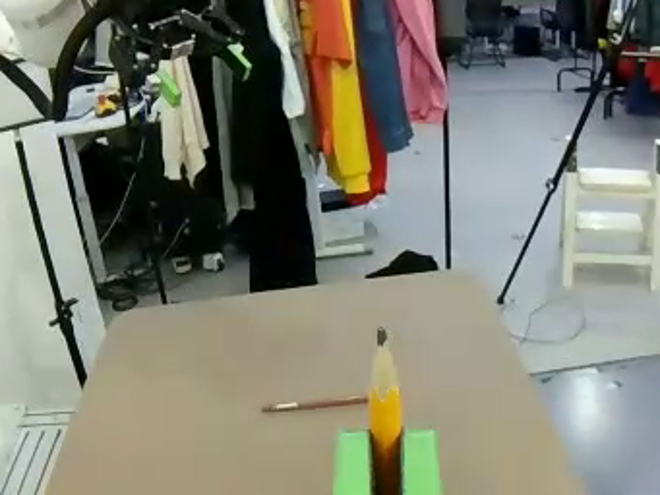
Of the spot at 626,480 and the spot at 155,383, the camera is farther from the spot at 626,480.
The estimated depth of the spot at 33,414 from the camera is 1.11m.
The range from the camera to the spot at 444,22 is 2.07m.
